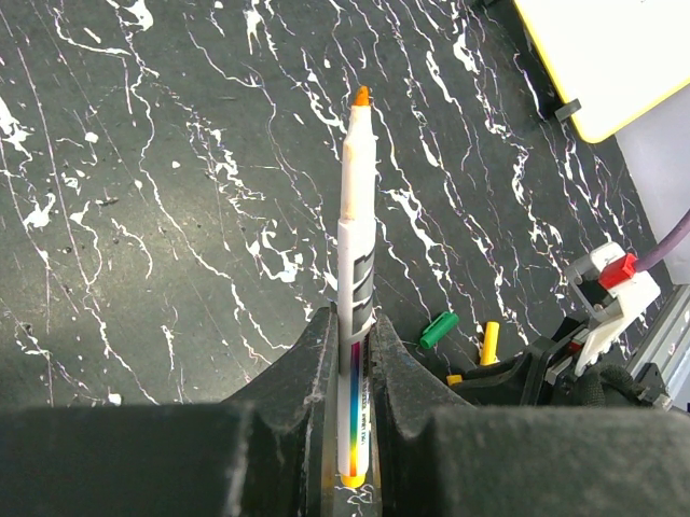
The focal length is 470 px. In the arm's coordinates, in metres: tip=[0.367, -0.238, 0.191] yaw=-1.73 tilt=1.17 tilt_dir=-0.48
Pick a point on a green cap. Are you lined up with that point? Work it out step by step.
Green cap: at (443, 323)
Spot straight below the gripper: (194, 336)
Gap right in the image ≈ 0.203 m
Gap up in the image ≈ 0.014 m
Image right, in the arm's axes = (cos(yaw), sin(yaw)) = (cos(-1.73), sin(-1.73)) = (-0.159, -0.987)
Image up, in the arm's axes = (-sin(yaw), cos(yaw)) = (0.987, -0.159)
Move = gap right · image right + gap up · image up = 0.203 · (-0.159, -0.987) + 0.014 · (0.987, -0.159) = (-0.018, -0.203) m
Target = tip + move = (0.367, -0.238) + (-0.018, -0.203) = (0.349, -0.441) m
Distance to move = √((-0.018)² + (-0.203)²) = 0.204 m
Lined up (within 0.02 m)? 0.204 ≥ 0.02, so no
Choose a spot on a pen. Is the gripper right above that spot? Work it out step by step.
Pen: at (357, 189)
Spot straight below the gripper: (194, 336)
Gap right in the image ≈ -0.024 m, after correcting for the viewing angle (in raw pixels, the point is right of the landing spot)
Gap up in the image ≈ 0.029 m
Image right, in the arm's axes = (cos(yaw), sin(yaw)) = (cos(-1.73), sin(-1.73)) = (-0.159, -0.987)
Image up, in the arm's axes = (-sin(yaw), cos(yaw)) = (0.987, -0.159)
Move = gap right · image right + gap up · image up = -0.024 · (-0.159, -0.987) + 0.029 · (0.987, -0.159) = (0.032, 0.019) m
Target = tip + move = (0.367, -0.238) + (0.032, 0.019) = (0.399, -0.219) m
Distance to move = √(0.032² + 0.019²) = 0.037 m
Lined up (within 0.02 m)? 0.037 ≥ 0.02, so no
